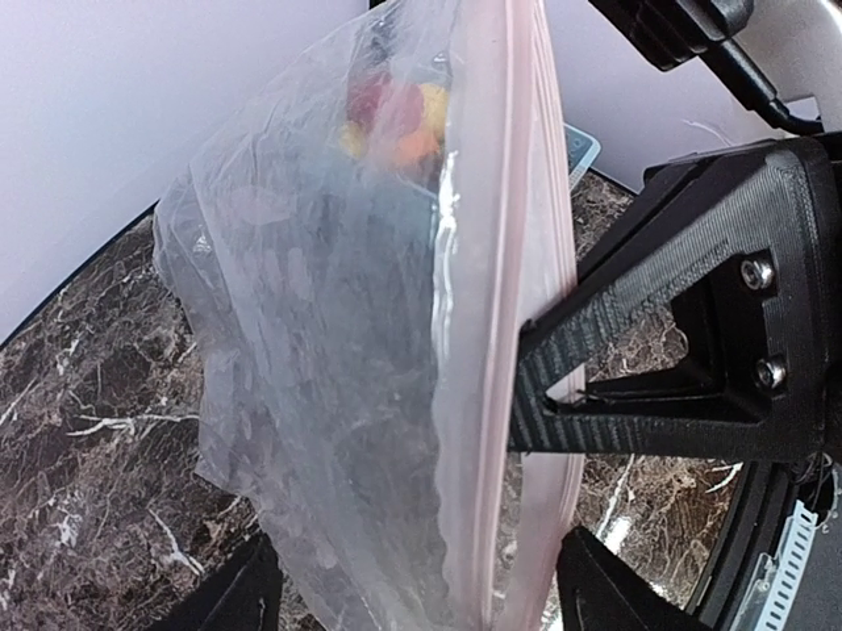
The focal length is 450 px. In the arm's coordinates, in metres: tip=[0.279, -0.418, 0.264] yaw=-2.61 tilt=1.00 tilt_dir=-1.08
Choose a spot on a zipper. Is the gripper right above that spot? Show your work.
Zipper: at (507, 263)
Spot straight below the gripper: (399, 573)
Error right in the picture ~ 0.011 m
Error up in the picture ~ 0.043 m
Picture right, in the arm's axes = (cos(yaw), sin(yaw)) = (cos(-2.61), sin(-2.61)) = (-0.862, -0.507)
Picture up, in the arm's axes = (-sin(yaw), cos(yaw)) = (0.507, -0.862)
Move = error right * picture right + error up * picture up = 0.011 * (-0.862, -0.507) + 0.043 * (0.507, -0.862) = (0.012, -0.043) m
Goal = tip + move = (0.279, -0.418) + (0.012, -0.043) = (0.291, -0.461) m
Distance to move = sqrt(0.012**2 + (-0.043)**2) = 0.045 m
Lined up (within 0.02 m)? 0.045 >= 0.02, so no
